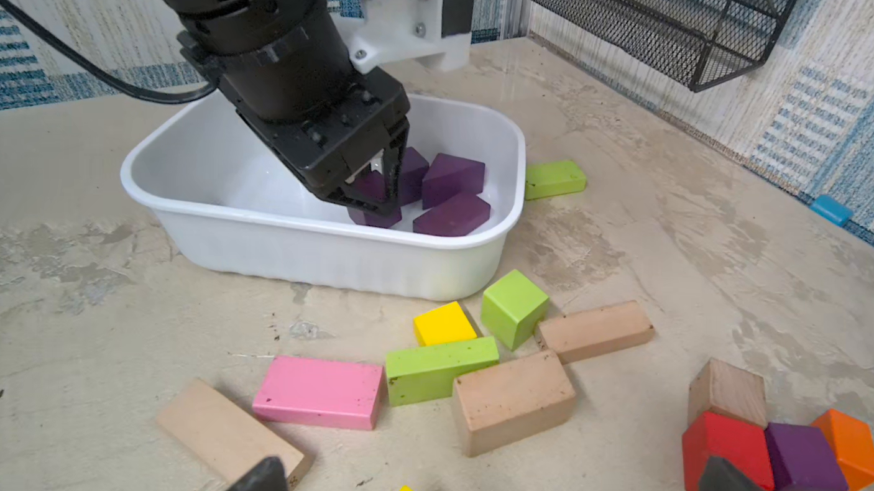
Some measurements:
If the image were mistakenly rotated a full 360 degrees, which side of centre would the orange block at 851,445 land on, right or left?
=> right
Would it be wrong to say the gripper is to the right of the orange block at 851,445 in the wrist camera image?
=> yes
